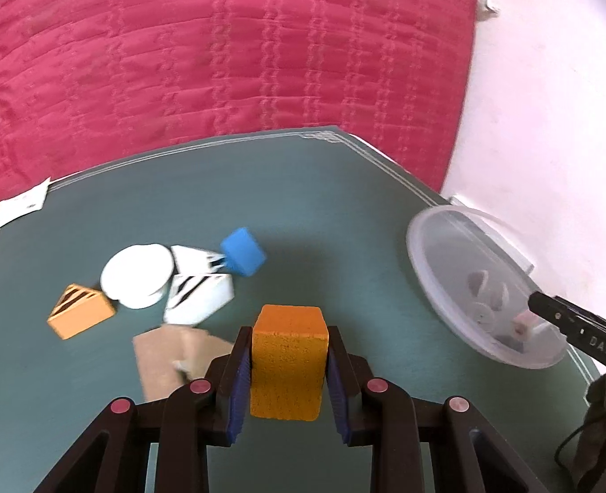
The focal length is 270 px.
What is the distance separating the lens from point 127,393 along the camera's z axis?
141 millimetres

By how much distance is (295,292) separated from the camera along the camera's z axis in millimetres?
231

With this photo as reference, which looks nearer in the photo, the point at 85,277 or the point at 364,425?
the point at 364,425

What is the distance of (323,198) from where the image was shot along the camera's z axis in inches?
13.91

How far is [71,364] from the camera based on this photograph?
0.144 m

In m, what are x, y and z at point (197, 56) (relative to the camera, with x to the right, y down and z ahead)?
(-0.192, -0.361, 0.395)

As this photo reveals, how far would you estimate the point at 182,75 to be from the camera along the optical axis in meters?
0.408

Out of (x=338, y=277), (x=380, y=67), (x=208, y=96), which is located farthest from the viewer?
(x=380, y=67)

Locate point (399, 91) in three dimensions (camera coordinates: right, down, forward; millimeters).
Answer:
(260, -412, 612)

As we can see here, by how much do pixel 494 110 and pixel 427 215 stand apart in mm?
729

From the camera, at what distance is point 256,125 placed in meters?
0.535

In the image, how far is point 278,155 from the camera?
1.469ft

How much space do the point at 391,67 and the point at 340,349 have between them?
27.83 inches

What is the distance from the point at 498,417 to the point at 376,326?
13.8 cm

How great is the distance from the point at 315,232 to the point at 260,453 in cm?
22.1

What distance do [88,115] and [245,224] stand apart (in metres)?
0.415

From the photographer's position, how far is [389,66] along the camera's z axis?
555mm

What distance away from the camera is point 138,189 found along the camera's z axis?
34.0 centimetres

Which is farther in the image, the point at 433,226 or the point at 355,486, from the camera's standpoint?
the point at 433,226

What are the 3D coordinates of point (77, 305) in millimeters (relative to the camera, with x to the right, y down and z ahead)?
(-176, 44, 156)

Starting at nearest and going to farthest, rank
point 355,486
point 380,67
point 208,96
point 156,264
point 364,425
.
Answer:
point 364,425 < point 355,486 < point 156,264 < point 208,96 < point 380,67

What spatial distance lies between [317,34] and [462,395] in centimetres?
63.8

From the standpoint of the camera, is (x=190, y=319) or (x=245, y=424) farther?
(x=190, y=319)
